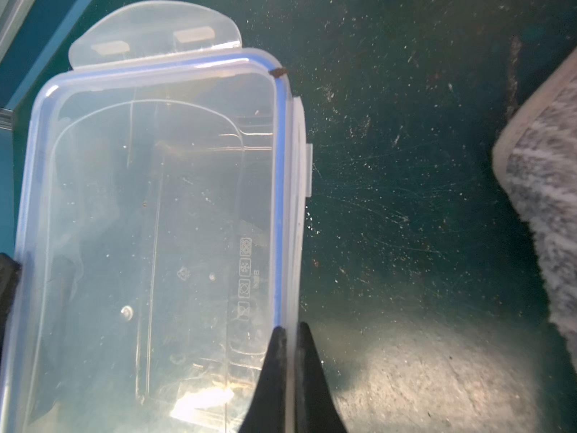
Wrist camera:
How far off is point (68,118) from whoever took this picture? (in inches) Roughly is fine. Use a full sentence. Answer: Seen from the camera, point (68,118) lies at a depth of 5 inches.
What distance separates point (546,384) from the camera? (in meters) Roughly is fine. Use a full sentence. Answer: Point (546,384) sits 0.12 meters from the camera.
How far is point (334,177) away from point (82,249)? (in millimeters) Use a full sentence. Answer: From point (334,177) to point (82,249) it is 157 millimeters.
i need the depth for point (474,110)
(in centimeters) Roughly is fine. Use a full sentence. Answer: The camera is separated from point (474,110) by 13 centimeters.
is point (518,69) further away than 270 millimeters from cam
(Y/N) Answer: N
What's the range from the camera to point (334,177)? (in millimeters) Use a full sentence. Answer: The camera is separated from point (334,177) by 172 millimeters.
